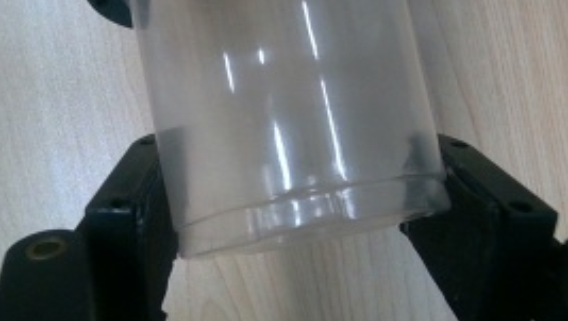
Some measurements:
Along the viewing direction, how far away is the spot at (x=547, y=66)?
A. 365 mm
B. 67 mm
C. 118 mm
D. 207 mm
D
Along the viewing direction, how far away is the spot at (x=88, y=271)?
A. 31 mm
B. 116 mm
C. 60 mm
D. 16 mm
C
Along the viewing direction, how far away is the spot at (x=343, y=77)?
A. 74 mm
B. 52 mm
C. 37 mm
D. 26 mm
A
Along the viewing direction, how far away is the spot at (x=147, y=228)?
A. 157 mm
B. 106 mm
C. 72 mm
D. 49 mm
C
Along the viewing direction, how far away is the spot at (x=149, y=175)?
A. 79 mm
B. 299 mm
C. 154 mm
A
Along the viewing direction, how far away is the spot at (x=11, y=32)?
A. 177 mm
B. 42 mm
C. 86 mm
A
